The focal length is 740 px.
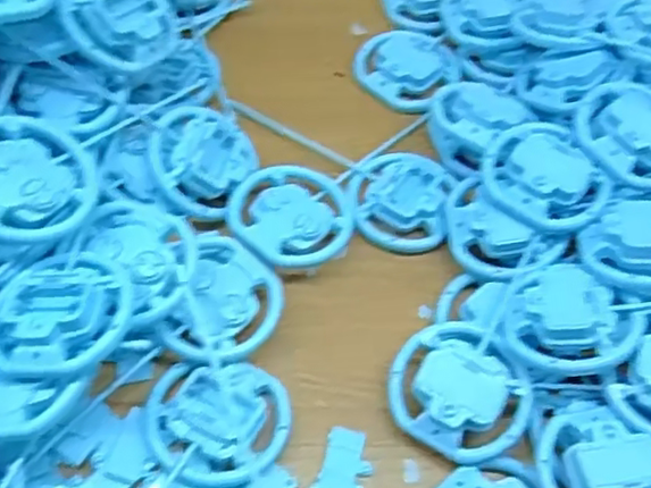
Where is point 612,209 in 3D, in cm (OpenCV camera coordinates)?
(23.6, -2.8, 60.7)

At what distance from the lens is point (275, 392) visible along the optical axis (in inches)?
22.18

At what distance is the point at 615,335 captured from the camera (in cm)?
53.8

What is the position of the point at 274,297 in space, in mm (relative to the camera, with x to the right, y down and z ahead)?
(-41, 44, 595)

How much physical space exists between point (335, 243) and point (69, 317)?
0.236m

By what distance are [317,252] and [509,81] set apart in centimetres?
29.3

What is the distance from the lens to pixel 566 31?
71.2cm

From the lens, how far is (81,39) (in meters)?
0.597

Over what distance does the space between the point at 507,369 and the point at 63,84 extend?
43.4 centimetres

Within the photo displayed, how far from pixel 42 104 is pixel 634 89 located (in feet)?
1.707

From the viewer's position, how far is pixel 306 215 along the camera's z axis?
636 mm

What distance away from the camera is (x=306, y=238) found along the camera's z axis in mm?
631

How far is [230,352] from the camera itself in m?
0.566

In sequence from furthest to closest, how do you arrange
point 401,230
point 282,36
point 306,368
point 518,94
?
1. point 282,36
2. point 518,94
3. point 401,230
4. point 306,368

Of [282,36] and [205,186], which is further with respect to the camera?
[282,36]

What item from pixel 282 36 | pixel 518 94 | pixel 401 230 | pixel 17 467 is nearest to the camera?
pixel 17 467

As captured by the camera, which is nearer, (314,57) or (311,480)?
(311,480)

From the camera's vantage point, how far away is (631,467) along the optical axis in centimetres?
51.1

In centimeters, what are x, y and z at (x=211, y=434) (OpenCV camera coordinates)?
(-8.2, 13.8, 53.2)

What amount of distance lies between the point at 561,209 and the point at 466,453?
0.222 meters

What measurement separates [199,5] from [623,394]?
1.907 ft

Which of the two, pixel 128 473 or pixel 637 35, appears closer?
pixel 128 473

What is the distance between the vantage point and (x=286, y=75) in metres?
1.434
